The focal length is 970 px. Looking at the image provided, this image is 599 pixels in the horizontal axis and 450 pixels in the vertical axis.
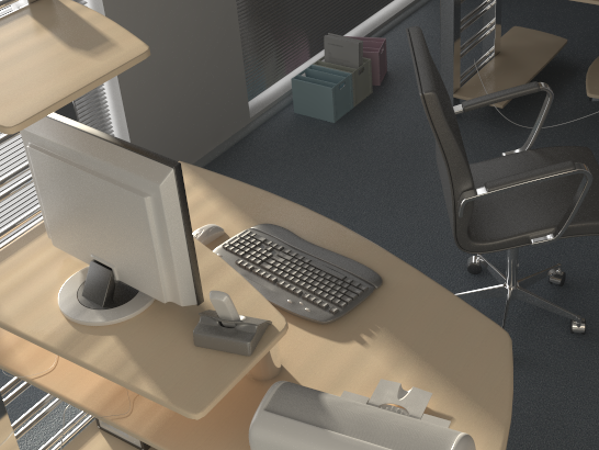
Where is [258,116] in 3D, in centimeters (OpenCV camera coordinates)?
(-21, -55, 489)

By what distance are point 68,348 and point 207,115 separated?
2445mm

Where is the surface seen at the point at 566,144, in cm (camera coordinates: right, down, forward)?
(125, -38, 449)

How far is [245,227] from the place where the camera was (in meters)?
2.85

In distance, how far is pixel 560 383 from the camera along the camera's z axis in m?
3.25

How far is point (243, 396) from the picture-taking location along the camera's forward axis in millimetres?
2286

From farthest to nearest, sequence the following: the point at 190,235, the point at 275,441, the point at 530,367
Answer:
the point at 530,367, the point at 190,235, the point at 275,441

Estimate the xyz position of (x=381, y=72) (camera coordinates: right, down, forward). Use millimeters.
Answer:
(436, -810, 5137)

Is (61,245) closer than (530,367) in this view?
Yes

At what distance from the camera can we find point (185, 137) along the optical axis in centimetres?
446

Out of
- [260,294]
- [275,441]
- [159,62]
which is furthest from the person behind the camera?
[159,62]

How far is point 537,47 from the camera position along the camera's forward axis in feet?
16.6

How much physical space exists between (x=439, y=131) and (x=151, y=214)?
108 cm

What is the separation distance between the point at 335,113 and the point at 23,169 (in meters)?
2.42

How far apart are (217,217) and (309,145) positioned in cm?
183

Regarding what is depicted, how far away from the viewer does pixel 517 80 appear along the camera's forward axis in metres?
4.76

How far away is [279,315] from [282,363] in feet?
0.52

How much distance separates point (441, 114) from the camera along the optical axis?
2.83 metres

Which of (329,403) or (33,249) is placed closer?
(329,403)

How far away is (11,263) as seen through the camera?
2526mm

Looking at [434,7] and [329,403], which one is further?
[434,7]

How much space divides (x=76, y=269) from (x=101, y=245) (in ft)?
0.69

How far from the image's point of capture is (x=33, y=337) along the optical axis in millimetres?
2280
